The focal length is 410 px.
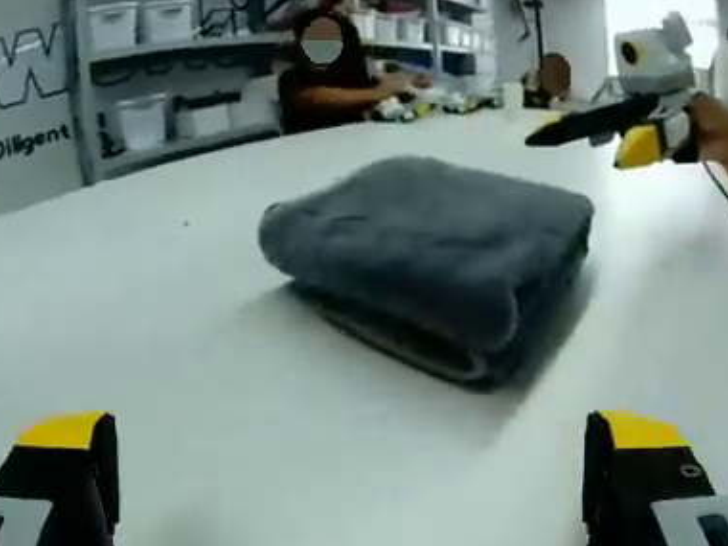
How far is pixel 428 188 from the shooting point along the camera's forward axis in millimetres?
256

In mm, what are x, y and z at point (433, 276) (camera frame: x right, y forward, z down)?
(32, 183, 2)

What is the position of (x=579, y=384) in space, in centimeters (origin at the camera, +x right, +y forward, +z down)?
(10.6, 17.5, 5.6)

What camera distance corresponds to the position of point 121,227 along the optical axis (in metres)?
0.462

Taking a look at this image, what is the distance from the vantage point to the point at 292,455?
6.12 inches

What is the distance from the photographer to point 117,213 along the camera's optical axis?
530mm

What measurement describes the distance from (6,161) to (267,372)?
255.9 centimetres

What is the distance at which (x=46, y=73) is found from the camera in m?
1.642

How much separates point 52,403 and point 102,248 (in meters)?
0.274

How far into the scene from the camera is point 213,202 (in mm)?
527

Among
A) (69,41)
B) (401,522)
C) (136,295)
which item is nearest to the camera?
(401,522)

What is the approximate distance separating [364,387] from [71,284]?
303mm

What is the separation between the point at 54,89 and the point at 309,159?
2.151m

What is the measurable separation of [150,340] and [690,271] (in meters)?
0.408

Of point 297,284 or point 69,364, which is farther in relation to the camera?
point 297,284

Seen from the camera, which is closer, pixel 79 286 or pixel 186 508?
pixel 186 508

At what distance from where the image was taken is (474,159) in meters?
0.663

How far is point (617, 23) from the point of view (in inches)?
161.67

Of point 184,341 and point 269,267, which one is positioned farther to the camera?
point 269,267

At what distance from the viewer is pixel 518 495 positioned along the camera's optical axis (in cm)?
12.7

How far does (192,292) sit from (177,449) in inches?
6.26

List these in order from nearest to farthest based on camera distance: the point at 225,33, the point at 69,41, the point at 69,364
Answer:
the point at 69,364, the point at 69,41, the point at 225,33

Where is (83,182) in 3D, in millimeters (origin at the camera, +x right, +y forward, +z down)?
(-1738, 2038, -526)
